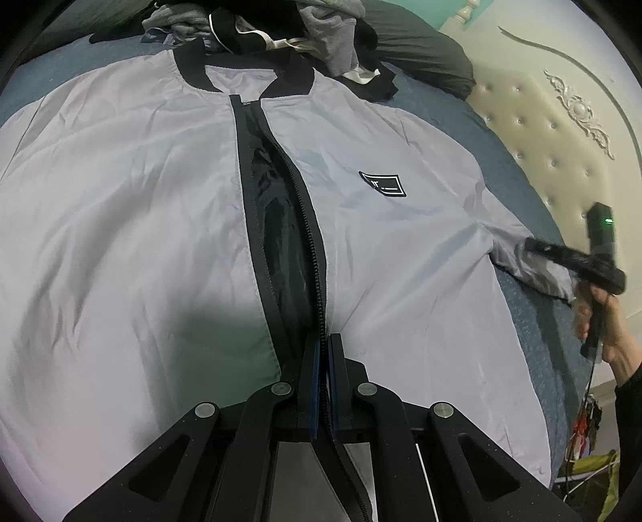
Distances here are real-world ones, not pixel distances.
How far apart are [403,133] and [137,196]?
29.8 cm

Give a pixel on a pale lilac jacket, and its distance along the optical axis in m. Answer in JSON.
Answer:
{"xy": [128, 224], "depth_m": 0.099}

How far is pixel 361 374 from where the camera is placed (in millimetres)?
88

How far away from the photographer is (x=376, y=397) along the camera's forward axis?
0.227ft

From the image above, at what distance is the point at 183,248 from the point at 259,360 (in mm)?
67

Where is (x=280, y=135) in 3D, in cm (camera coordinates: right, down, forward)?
(-3.5, -11.3, 18.0)

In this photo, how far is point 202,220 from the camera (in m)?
0.121

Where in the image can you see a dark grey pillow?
(417, 56)

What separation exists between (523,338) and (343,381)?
0.299 meters

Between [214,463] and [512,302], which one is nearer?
[214,463]

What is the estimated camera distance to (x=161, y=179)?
0.380 feet

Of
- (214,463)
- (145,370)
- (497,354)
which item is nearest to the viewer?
(214,463)

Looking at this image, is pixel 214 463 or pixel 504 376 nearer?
pixel 214 463

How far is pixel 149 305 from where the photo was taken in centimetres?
9.2

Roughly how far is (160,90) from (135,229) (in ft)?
0.505

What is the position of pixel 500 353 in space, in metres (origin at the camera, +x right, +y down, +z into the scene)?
(0.166, 0.076, 0.179)

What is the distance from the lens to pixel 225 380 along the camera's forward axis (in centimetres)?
9.7

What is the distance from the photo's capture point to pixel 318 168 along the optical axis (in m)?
0.179

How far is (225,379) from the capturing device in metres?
0.097

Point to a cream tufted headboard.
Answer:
[562,133]
